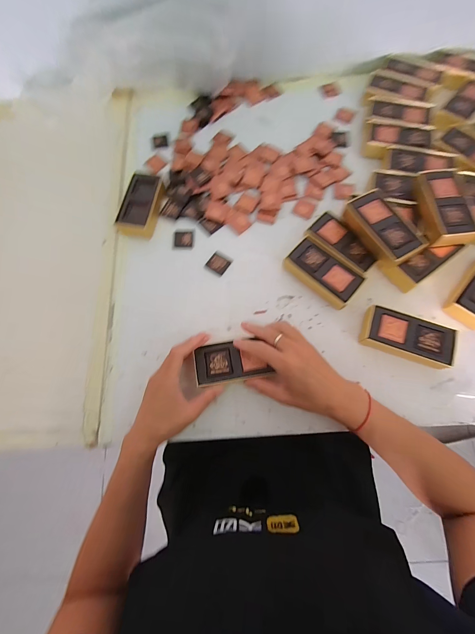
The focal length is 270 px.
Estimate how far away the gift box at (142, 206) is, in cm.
47.4
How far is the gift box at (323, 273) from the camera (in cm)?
42.2
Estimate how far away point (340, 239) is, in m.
0.421
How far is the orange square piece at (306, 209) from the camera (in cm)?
47.9
